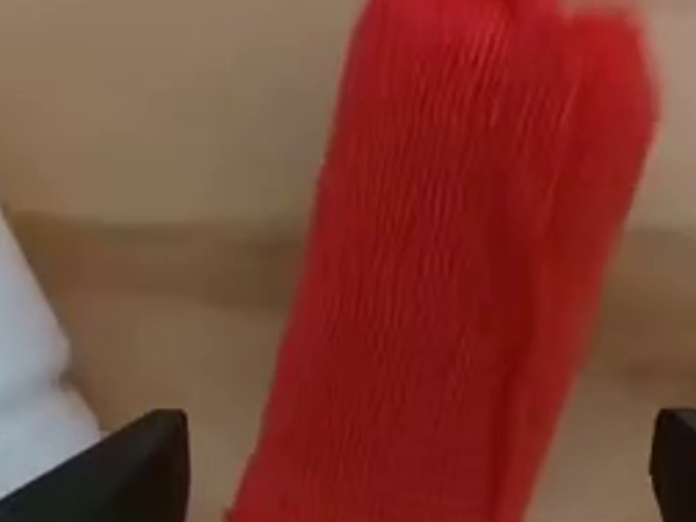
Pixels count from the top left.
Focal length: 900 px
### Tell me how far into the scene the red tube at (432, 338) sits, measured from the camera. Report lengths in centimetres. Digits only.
11.5

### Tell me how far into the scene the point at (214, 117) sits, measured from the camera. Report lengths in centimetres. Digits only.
15.4

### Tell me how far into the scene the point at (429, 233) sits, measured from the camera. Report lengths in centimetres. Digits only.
11.2

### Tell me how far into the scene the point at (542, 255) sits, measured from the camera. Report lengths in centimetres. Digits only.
11.2

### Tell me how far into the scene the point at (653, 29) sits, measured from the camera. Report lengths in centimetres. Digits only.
14.0

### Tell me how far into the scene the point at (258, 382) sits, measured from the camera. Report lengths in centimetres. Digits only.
16.0

